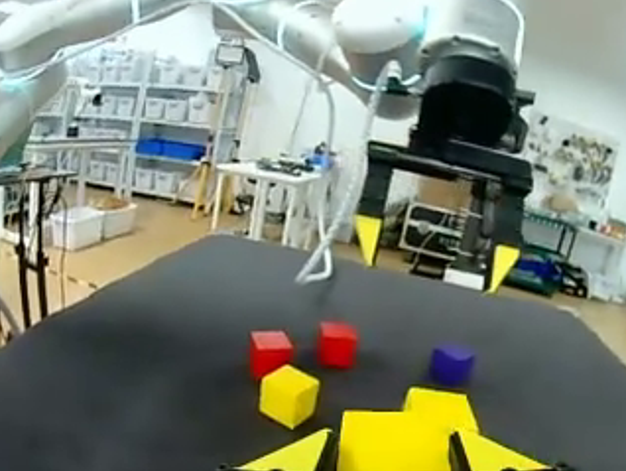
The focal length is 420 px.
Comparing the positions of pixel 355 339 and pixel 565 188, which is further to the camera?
pixel 565 188

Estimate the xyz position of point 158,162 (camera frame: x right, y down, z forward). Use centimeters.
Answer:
(-180.0, -85.3, 453.0)

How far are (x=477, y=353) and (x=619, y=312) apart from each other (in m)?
4.220

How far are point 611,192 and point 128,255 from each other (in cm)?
475.5

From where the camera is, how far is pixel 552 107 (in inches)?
151.23

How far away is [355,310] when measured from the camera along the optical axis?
511 millimetres

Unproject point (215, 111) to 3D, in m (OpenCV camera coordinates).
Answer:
(-1.099, -1.346, 4.334)

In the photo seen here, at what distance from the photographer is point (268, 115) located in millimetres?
4445

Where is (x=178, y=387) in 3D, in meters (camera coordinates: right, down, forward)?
(-0.110, 0.113, 0.300)

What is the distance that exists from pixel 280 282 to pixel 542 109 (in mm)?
4377

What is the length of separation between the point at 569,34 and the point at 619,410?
421.2 cm

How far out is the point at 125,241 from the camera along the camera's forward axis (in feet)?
9.944

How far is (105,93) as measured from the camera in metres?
4.661

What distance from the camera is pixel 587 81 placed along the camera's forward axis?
143.91 inches

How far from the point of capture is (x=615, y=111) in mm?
3625

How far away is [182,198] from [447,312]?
4322 mm

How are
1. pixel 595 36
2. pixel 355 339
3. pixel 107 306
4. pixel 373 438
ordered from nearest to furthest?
pixel 373 438 < pixel 355 339 < pixel 107 306 < pixel 595 36

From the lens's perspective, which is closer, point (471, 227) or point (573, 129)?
point (471, 227)

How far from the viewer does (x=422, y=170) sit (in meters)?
0.332

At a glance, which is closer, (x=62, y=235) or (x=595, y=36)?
(x=62, y=235)

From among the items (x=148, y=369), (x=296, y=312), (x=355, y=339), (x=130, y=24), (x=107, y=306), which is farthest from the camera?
(x=130, y=24)

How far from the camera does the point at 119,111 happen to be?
4.633 m

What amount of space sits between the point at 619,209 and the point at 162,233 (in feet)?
15.442
